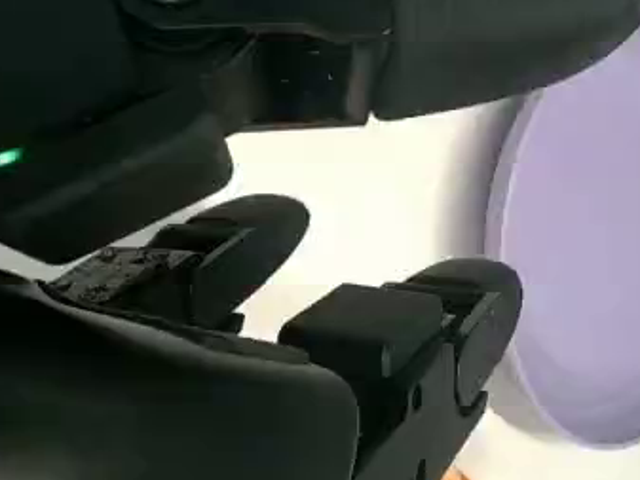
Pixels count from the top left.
Question: What is the distance between the camera and the plate? Measure in centimeters. Leave out the unit.
Answer: 36.0

